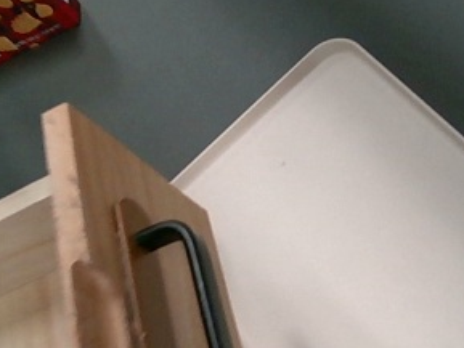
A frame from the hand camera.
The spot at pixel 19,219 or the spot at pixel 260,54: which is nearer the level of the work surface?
the spot at pixel 260,54

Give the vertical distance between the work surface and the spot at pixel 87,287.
12.5 inches

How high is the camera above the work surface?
19.7 inches

